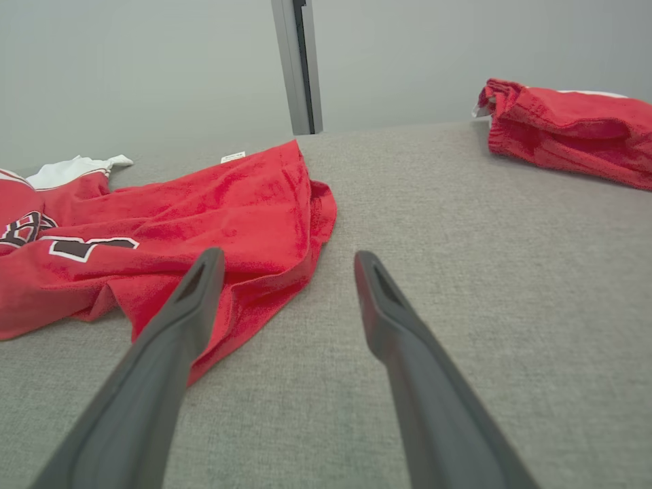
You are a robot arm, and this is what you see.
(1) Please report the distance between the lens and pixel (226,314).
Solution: about 16 cm
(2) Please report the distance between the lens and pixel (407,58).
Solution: about 58 cm
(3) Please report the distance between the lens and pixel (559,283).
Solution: about 18 cm
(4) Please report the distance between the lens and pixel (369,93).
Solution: about 63 cm
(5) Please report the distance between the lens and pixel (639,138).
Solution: about 23 cm
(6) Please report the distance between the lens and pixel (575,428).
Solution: about 13 cm
